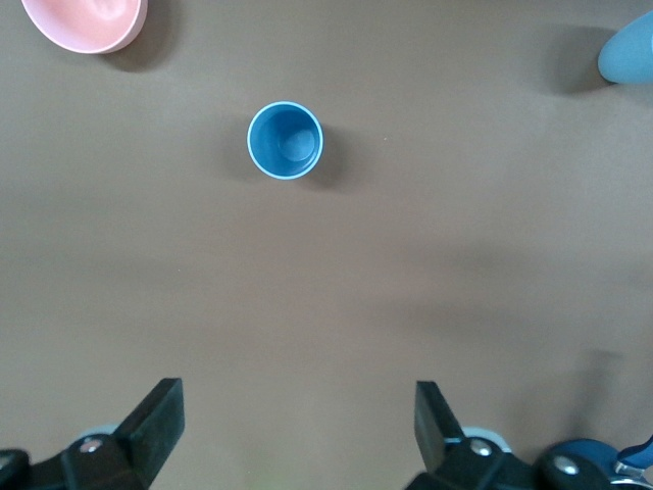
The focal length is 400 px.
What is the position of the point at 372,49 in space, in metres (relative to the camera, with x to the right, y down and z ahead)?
(0.054, -0.242, 0.482)

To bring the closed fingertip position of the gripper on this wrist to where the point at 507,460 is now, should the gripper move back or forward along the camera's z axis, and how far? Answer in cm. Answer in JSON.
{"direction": "back", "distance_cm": 6.3}

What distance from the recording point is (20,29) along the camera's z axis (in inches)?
19.23

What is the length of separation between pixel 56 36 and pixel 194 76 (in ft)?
0.490

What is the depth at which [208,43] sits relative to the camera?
0.486 meters

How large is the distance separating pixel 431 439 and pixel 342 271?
43.0 cm

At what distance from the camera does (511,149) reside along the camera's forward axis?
0.506 metres

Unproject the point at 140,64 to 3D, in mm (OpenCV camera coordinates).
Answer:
(-239, -230, 494)

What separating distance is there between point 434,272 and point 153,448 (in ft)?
1.547

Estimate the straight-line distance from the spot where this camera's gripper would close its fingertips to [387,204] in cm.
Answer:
39.3

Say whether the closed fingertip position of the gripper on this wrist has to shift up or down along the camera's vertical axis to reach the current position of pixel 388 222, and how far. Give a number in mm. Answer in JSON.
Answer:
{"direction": "up", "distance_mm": 93}

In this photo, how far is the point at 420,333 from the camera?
1.881ft

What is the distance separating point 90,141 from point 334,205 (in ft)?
1.099

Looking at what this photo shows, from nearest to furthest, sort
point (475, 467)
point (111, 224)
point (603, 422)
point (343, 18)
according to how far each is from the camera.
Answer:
point (475, 467)
point (343, 18)
point (111, 224)
point (603, 422)

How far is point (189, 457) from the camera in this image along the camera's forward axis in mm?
642

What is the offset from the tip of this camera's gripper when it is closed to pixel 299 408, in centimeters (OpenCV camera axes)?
(-3.5, 19.3, 44.8)

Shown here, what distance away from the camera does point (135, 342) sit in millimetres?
592

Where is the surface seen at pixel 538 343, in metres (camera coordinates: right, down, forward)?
(0.304, 0.141, 0.571)

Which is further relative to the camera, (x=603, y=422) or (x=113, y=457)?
(x=603, y=422)

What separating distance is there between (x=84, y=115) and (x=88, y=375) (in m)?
0.388

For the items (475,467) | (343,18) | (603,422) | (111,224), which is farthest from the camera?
(603,422)

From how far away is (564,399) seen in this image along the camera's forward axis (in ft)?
1.944

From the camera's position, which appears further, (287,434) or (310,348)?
(287,434)

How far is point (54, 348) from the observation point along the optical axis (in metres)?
0.599

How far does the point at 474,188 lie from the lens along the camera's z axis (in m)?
0.519

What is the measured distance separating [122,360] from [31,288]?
169 mm

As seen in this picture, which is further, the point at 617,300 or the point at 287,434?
the point at 287,434
